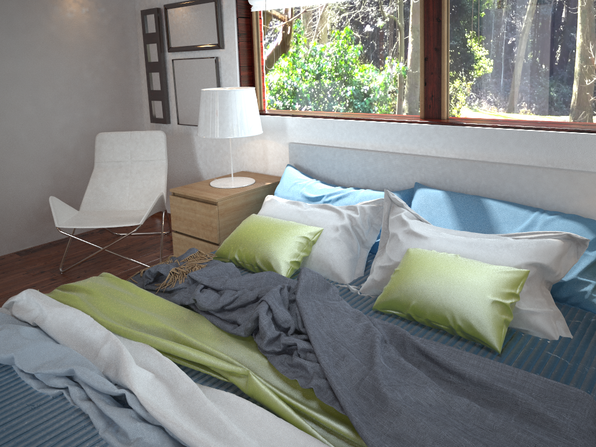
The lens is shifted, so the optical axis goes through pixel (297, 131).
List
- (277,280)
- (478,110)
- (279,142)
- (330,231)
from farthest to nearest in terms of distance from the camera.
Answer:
1. (279,142)
2. (478,110)
3. (330,231)
4. (277,280)

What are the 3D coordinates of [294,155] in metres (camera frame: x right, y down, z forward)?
(-0.02, 0.15, 3.17)

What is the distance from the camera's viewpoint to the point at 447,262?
1828mm

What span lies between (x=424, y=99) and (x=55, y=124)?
8.67ft

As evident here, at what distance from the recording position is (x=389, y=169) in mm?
2733

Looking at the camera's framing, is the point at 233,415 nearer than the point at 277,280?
Yes

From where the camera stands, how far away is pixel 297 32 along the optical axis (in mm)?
3261

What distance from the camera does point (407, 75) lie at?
2.79 m

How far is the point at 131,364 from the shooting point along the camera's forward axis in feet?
4.78

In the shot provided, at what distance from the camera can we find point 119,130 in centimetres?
411

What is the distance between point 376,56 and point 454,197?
3.12ft

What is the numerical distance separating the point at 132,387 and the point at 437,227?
130 cm

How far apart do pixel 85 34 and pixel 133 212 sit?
1.43 meters

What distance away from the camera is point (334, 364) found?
1365mm

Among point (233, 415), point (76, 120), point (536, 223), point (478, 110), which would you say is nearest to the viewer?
point (233, 415)

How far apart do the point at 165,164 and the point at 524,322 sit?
2.56m

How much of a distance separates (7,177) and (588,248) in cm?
347

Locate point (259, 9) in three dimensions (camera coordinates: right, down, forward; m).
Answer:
(-0.25, -0.82, 3.39)

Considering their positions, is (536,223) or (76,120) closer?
(536,223)

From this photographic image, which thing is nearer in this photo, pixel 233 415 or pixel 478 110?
pixel 233 415

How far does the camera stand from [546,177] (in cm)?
222

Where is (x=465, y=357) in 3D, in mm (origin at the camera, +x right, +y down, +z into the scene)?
(469, 635, 1424)

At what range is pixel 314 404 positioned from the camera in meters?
1.32
